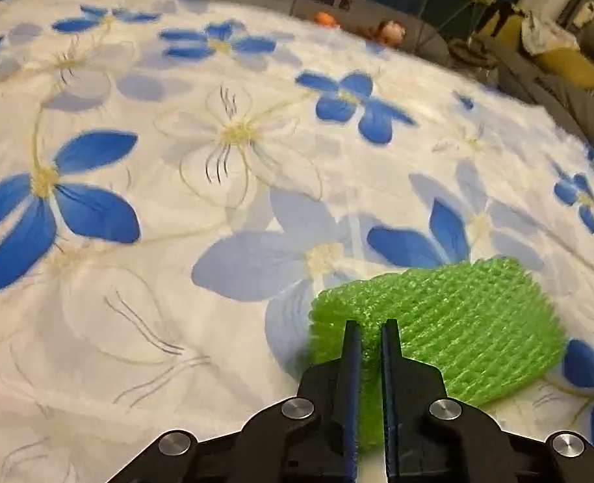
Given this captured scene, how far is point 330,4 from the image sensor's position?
1.343 m

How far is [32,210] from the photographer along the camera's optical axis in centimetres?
15.1

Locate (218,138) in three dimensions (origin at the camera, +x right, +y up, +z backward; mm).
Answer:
(-46, 58, -217)

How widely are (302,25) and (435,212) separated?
277mm

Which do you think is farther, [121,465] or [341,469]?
[121,465]

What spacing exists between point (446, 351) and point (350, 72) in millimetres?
274

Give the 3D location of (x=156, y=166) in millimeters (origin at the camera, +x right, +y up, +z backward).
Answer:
(-72, 37, -189)

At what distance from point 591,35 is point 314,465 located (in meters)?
3.104

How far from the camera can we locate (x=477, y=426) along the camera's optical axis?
0.063 metres

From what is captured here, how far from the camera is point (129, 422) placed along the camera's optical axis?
0.112 metres

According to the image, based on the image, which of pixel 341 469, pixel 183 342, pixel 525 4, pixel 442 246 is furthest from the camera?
pixel 525 4

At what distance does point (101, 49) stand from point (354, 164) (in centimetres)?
21.3

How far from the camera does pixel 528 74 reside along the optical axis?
1678mm

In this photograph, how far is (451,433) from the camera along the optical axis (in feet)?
0.210

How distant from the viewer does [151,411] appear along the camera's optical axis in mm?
117

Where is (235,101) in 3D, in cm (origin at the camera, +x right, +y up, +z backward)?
(-4.2, 9.0, -24.6)

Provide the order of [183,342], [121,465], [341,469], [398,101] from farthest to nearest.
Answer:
[398,101]
[183,342]
[121,465]
[341,469]

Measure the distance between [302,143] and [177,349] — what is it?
0.146 meters

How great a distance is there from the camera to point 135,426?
0.112 meters

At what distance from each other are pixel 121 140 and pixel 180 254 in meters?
0.083

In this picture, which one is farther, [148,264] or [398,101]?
[398,101]

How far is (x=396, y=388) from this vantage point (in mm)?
82

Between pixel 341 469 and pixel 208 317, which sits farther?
pixel 208 317
